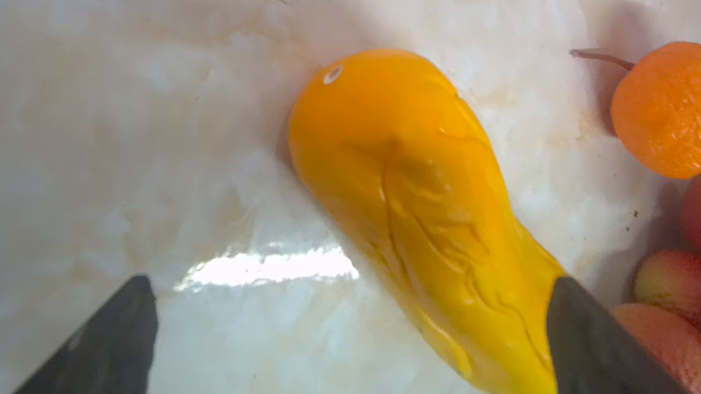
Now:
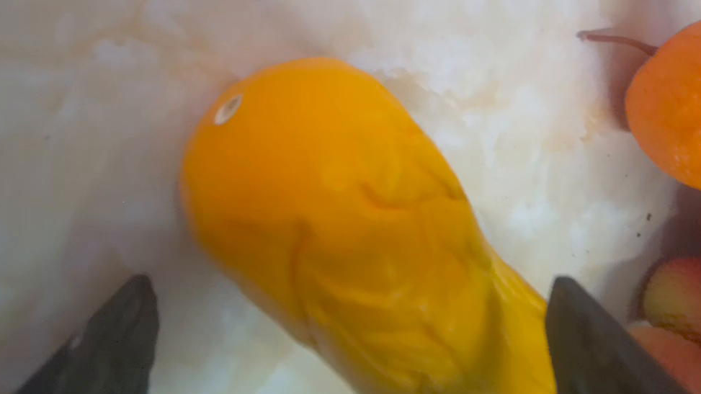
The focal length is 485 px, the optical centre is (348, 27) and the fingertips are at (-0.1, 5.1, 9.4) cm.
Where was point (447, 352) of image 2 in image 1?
[484, 251]
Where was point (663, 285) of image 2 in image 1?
[650, 271]
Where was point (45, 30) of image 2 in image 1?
[201, 22]
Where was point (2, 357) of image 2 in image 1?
[156, 261]
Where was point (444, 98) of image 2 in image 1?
[467, 94]
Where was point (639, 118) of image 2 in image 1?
[621, 119]
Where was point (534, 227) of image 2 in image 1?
[539, 210]
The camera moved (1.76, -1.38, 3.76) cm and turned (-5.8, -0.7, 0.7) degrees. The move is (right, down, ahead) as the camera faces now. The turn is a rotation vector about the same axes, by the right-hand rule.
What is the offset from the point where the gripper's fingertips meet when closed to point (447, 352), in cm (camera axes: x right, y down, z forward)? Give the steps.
In image 1: (484, 251)
Lens distortion: small
With the camera's turn undone = (484, 251) rotated by (5.8, 0.7, -0.7) degrees = (487, 193)
Disparity in y = 193 - 352 = -159 px
Pixels from centre = 193 - 27 = 166 px
Depth = (focal length * move down - pixels from centre * move ahead) / disparity = (485 * (-1.38) - 166 * 3.76) / (-159) = (-669.3 - 624.16) / (-159) = -1293.46 / (-159) = 8.1 cm
Right of the camera ~ 1.7 cm
Down from the camera ~ 5.1 cm
From the fingertips = (right, down, depth) - fingertips = (1.7, 5.1, 8.1) - (-0.1, 5.1, 9.4) = (1.8, 0.0, -1.3) cm
Between the fingers? yes
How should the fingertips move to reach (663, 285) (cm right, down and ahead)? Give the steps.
In image 1: (650, 271)
Lens distortion: small
With the camera's turn undone = (650, 271) rotated by (5.8, 0.7, -0.7) degrees = (647, 210)
Disparity in y = 210 - 285 = -75 px
Pixels from centre = 210 - 27 = 183 px
Depth = (focal length * move down - pixels from centre * move ahead) / disparity = (485 * (-1.38) - 183 * 3.76) / (-75) = (-669.3 - 688.08) / (-75) = -1357.38 / (-75) = 18.1 cm
Right of the camera ~ 11.8 cm
Down from the camera ~ 9.0 cm
From the fingertips = (right, down, depth) - fingertips = (11.8, 9.0, 18.1) - (-0.1, 5.1, 9.4) = (11.9, 3.9, 8.7) cm
Between the fingers? no
